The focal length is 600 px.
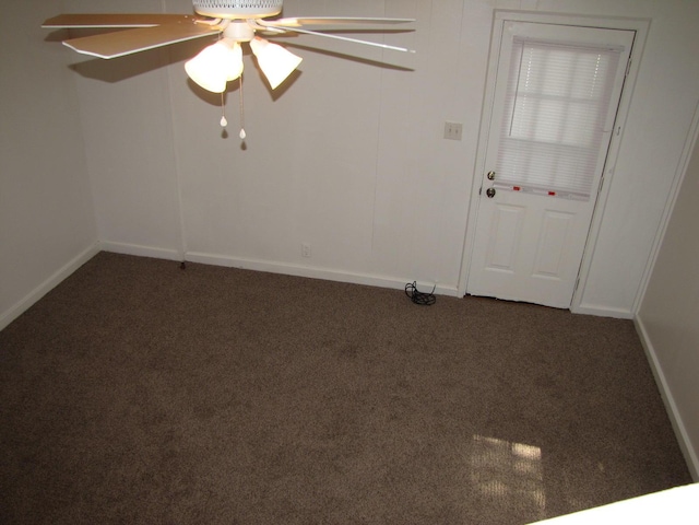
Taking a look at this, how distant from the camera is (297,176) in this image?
186 inches

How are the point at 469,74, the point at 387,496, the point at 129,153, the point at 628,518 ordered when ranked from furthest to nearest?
the point at 129,153
the point at 469,74
the point at 387,496
the point at 628,518

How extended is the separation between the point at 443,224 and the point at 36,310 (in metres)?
3.12

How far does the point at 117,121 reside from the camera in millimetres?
4805

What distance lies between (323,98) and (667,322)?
9.25 feet

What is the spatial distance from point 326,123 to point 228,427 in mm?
2281

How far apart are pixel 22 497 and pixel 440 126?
3407mm

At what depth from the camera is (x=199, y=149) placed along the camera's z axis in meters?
4.79

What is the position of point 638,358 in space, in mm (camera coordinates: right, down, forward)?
(2020, 668, 4227)

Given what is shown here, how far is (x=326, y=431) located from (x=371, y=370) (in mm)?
636

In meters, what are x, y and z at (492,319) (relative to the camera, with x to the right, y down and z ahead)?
(1.09, 0.44, 4.60)

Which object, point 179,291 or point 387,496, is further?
point 179,291

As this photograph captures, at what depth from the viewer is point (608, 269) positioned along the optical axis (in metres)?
4.53

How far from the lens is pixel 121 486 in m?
3.13

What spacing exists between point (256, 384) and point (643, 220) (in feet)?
9.64

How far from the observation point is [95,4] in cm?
442

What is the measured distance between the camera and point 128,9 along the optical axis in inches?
172

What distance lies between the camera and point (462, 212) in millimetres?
4609

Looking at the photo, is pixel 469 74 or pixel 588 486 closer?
pixel 588 486

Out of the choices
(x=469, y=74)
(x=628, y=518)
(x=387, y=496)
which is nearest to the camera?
(x=628, y=518)

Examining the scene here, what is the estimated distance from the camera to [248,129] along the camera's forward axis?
4.66 m

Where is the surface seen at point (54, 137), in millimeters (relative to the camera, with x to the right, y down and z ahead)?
(-2234, -946, 4570)
